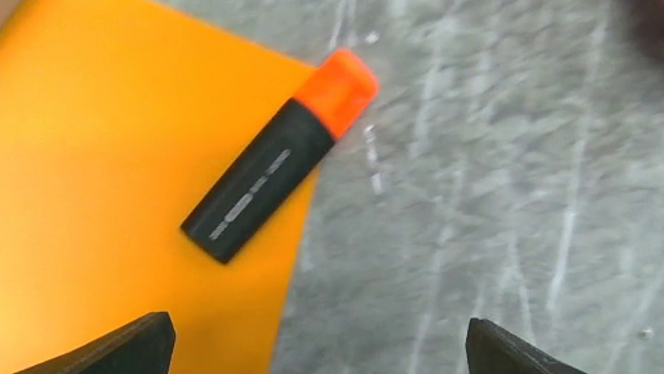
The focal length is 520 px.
Which side should I shove the orange folder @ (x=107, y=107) from, left or right, so it slides out of the frame across the more distant side edge?
left
Seen from the wrist camera, should the robot steer its gripper right or left to retreat from the orange folder?
right
